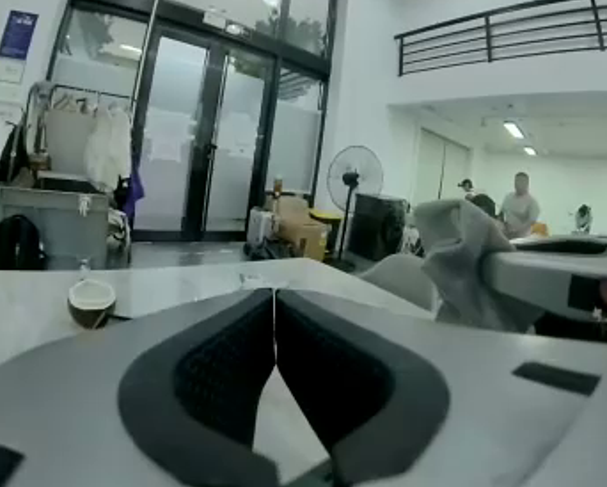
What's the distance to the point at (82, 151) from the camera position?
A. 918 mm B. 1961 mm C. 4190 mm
B
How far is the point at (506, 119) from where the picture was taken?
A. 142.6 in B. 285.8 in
A
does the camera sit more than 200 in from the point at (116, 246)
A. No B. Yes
A
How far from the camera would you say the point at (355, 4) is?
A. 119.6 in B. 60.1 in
A
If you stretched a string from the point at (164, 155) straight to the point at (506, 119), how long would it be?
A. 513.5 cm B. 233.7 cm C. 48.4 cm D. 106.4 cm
A
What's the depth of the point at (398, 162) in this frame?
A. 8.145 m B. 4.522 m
B
